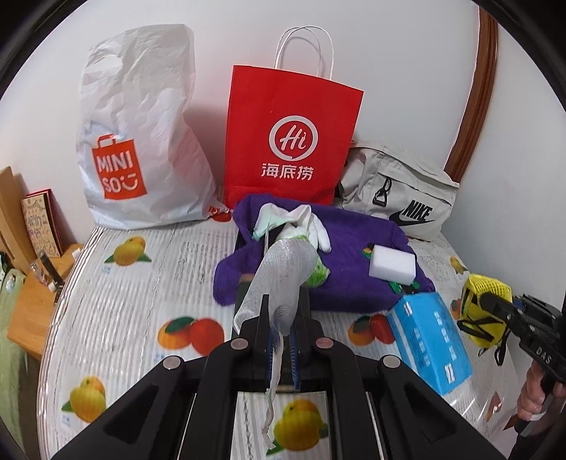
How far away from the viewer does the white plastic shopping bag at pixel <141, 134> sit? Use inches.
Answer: 8.2 inches
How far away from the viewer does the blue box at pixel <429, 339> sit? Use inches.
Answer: 8.3 inches
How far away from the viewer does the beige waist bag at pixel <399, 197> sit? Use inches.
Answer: 16.2 inches
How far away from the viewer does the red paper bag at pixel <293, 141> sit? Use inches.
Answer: 13.6 inches
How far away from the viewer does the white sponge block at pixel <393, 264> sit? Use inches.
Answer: 12.8 inches
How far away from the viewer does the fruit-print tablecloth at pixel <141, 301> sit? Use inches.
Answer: 9.6 inches
